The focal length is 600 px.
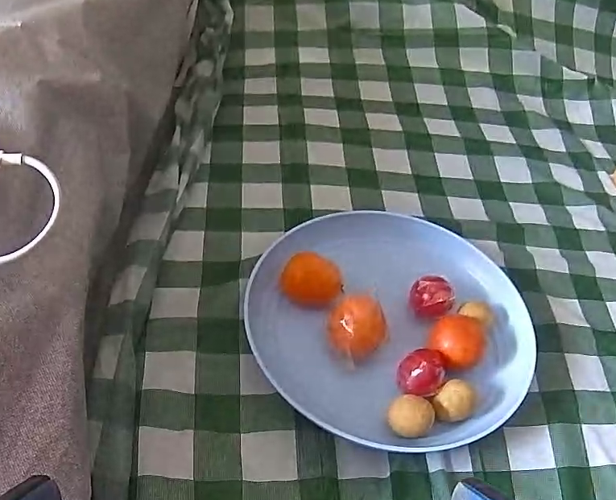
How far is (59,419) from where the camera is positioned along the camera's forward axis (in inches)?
10.08

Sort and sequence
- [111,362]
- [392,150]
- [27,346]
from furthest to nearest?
1. [392,150]
2. [111,362]
3. [27,346]

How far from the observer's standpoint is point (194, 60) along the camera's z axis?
560 mm

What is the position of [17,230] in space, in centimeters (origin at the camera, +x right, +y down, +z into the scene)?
(-13.6, -1.2, 26.0)

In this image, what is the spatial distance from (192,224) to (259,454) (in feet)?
0.659

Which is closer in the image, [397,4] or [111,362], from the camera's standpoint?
[111,362]

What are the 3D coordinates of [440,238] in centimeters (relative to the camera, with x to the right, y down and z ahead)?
(10.1, -1.0, 45.1)

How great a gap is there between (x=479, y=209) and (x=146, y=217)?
0.283 meters

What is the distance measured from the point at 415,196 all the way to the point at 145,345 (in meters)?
0.267

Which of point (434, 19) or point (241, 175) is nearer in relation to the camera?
point (241, 175)

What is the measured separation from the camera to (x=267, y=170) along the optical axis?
20.30 inches

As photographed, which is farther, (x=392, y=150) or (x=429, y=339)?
(x=392, y=150)

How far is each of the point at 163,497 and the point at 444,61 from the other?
0.556m

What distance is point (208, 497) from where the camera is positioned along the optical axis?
0.310 meters

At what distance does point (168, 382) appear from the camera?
358mm

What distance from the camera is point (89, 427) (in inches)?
12.13

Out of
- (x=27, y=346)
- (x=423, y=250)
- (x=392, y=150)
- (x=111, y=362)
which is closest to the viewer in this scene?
(x=27, y=346)

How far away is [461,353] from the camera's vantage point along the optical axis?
14.58 inches

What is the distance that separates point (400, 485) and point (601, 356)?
0.653ft

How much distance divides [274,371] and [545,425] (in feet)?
0.609

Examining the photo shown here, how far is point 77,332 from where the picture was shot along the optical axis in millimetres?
285

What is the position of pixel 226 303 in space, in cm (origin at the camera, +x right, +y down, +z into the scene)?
(-5.6, 3.7, 40.9)

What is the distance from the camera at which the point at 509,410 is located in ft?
1.133
